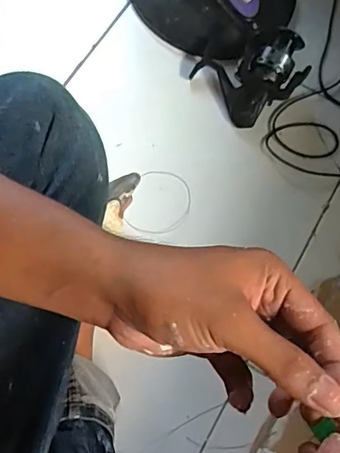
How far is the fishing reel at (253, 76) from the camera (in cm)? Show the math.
Opposite edges: (223, 102), (302, 38)
Real span ≈ 13.9 cm
Span in pixels = √((302 − 223)² + (102 − 38)²) = 102 px
Focal length ≈ 470 px
Depth = focal length × real span ÷ span in pixels = 470 × 13.9 ÷ 102 = 64.0 cm
